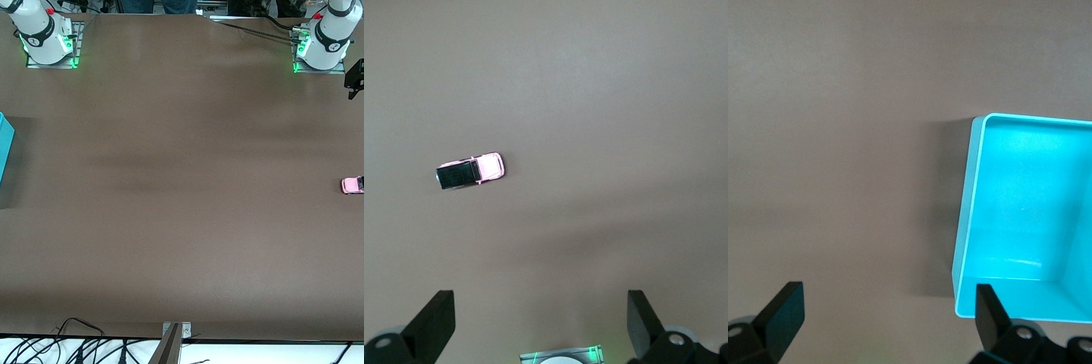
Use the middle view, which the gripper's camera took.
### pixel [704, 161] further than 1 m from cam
No

